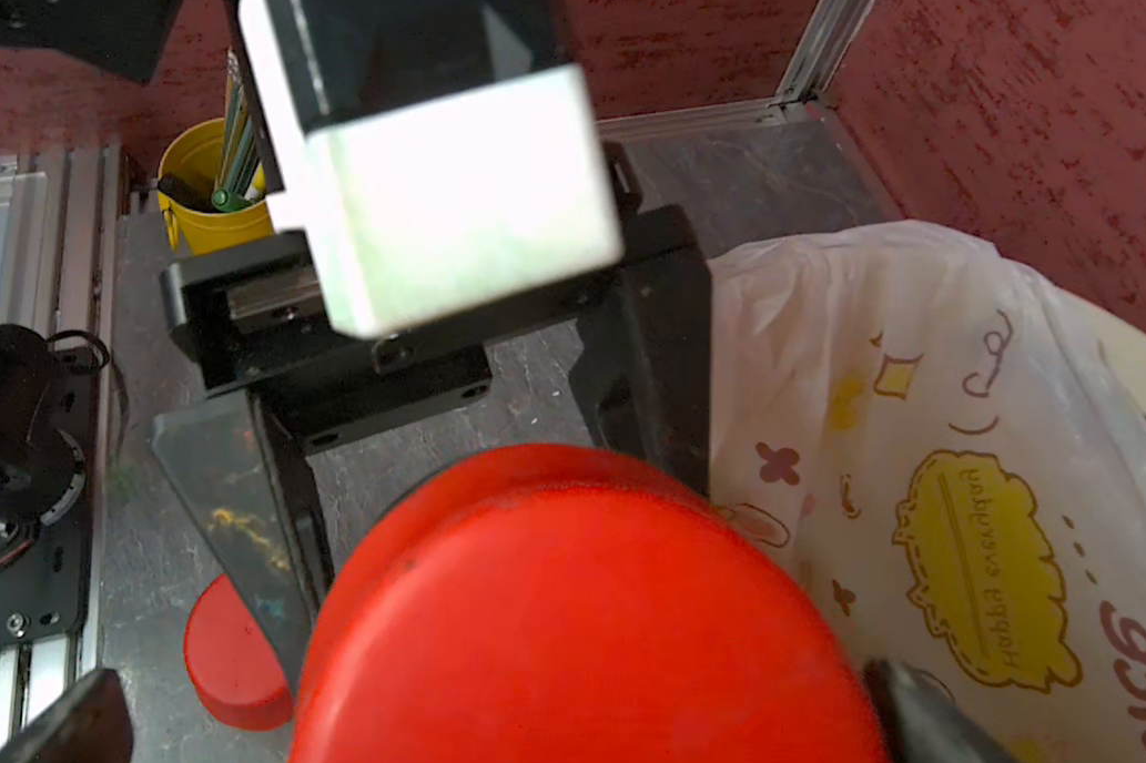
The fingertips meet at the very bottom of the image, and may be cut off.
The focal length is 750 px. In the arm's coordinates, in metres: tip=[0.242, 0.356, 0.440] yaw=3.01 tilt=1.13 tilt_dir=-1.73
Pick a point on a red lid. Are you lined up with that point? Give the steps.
Red lid: pixel (588, 762)
Spot straight below the gripper: (488, 719)
Error right in the picture ≈ 0.008 m
Error up in the picture ≈ -0.007 m
Picture right, in the arm's axes = (cos(yaw), sin(yaw)) = (cos(3.01), sin(3.01)) = (-0.991, 0.131)
Picture up, in the arm's axes = (-sin(yaw), cos(yaw)) = (-0.131, -0.991)
Move = error right × picture right + error up × picture up = 0.008 × (-0.991, 0.131) + (-0.007) × (-0.131, -0.991) = (-0.007, 0.008) m
New position = tip + move = (0.242, 0.356) + (-0.007, 0.008) = (0.235, 0.364) m
Distance to move = √((-0.007)² + 0.008²) = 0.011 m
Lined up (within 0.02 m)? 0.011 < 0.02, so yes
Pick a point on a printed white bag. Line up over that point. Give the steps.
Printed white bag: pixel (943, 470)
Spot straight below the gripper: (488, 719)
Error right in the picture ≈ 0.218 m
Error up in the picture ≈ 0.134 m
Picture right, in the arm's axes = (cos(yaw), sin(yaw)) = (cos(3.01), sin(3.01)) = (-0.991, 0.131)
Picture up, in the arm's axes = (-sin(yaw), cos(yaw)) = (-0.131, -0.991)
Move = error right × picture right + error up × picture up = 0.218 × (-0.991, 0.131) + 0.134 × (-0.131, -0.991) = (-0.234, -0.104) m
New position = tip + move = (0.242, 0.356) + (-0.234, -0.104) = (0.008, 0.252) m
Distance to move = √((-0.234)² + (-0.104)²) = 0.256 m
Lined up already (within 0.02 m)? 0.256 ≥ 0.02, so no
